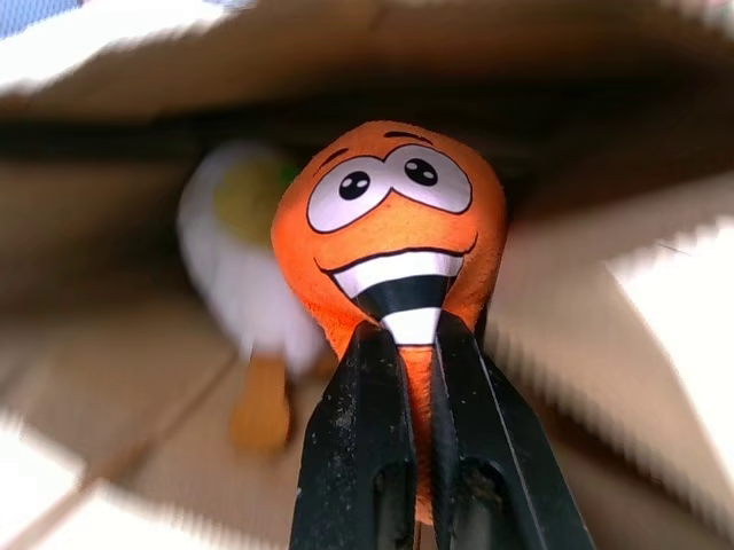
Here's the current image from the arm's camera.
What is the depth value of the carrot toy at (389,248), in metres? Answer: I'd estimate 0.089 m.
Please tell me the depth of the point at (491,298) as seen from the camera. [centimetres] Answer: That's 10.2 cm.
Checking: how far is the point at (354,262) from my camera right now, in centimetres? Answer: 9.2 cm or so.
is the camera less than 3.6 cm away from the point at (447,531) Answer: no
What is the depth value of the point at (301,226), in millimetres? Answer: I'd say 102 mm.
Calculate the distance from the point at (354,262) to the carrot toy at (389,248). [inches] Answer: About 0.3 in, straight-line.
